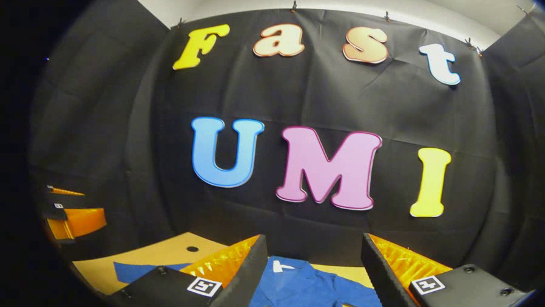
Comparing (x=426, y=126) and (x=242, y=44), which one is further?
(x=242, y=44)

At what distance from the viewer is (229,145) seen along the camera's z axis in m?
0.82

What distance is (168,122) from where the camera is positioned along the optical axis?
954 millimetres

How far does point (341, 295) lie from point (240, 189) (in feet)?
1.97

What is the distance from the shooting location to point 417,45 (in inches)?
24.50

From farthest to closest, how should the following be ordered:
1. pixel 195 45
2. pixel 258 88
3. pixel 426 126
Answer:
pixel 195 45
pixel 258 88
pixel 426 126

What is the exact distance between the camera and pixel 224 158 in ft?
2.71

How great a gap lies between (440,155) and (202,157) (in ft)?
3.36

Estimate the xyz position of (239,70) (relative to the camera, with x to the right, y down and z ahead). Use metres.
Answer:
(-0.173, -0.436, 0.839)

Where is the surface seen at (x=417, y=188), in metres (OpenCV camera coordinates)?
(0.541, 0.154, 0.574)

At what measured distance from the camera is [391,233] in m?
0.59

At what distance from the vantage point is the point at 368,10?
73.0 centimetres

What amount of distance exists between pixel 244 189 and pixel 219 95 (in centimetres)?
49.6

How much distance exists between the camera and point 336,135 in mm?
693

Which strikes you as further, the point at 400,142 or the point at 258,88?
the point at 258,88

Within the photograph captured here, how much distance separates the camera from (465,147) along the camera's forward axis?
0.52m

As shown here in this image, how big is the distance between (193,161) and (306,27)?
35.99 inches

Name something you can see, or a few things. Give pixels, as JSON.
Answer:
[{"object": "sleeve", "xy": [135, 271]}]
